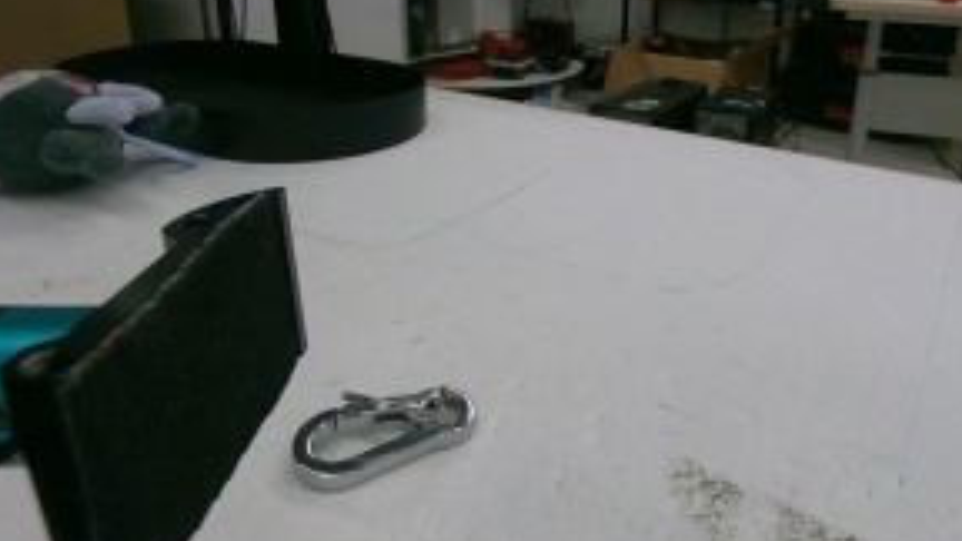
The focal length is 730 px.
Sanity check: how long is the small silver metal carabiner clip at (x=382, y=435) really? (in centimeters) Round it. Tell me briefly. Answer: It's 5 cm long.
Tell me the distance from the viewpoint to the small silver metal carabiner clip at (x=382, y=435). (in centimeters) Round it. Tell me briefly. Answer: 20 cm, roughly.
